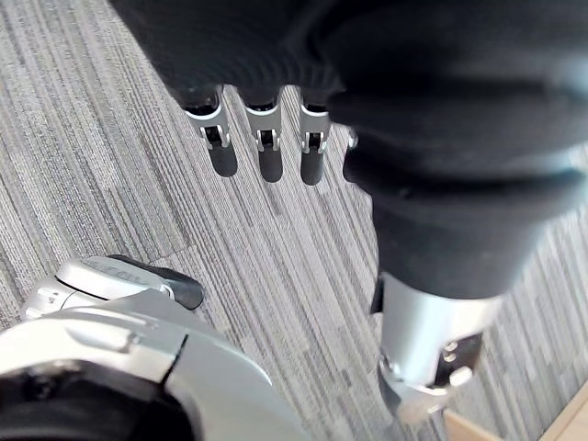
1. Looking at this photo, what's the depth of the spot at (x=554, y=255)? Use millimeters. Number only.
1082
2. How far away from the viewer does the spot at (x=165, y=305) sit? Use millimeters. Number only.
149
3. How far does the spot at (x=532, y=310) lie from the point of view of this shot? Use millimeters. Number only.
1004
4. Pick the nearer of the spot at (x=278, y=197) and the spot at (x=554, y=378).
spot at (x=278, y=197)
